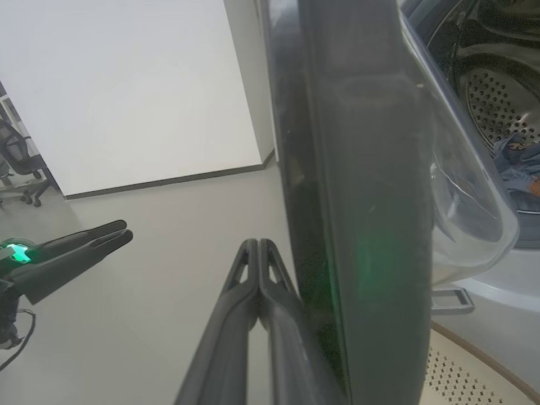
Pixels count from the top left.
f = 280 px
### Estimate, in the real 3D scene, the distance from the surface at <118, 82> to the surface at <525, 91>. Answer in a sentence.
The real-world distance between the surface at <118, 82> and the surface at <525, 91> is approximately 78.7 inches.

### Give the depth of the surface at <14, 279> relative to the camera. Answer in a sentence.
The surface at <14, 279> is at a depth of 6.7 inches.

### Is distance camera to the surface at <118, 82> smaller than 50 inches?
no

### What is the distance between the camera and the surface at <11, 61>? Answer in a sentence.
The camera sees the surface at <11, 61> at a depth of 71.3 inches.

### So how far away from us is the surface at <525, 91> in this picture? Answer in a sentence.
The z-distance from the camera to the surface at <525, 91> is 23.1 inches.

